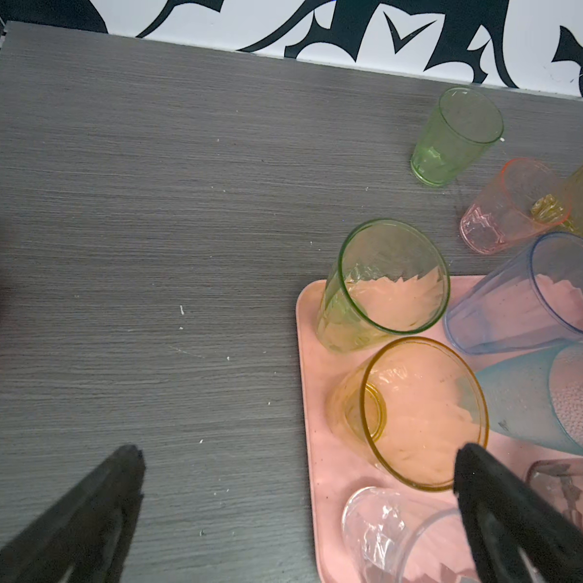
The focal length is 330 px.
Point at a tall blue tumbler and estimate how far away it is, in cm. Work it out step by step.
Pixel: (522, 306)
Edge pixels: (522, 250), (541, 348)
Apparent size = sqrt((541 - 522)^2 + (348 - 250)^2) = 100 px
Physical size: about 7.9 cm
Depth = focal length * physical size / apparent size = 330 * 7.9 / 100 = 26.1 cm
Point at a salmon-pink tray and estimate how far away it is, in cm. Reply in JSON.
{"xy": [341, 472], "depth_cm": 30.4}
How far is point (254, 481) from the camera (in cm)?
29.4
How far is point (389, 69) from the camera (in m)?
0.565
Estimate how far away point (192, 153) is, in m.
0.413
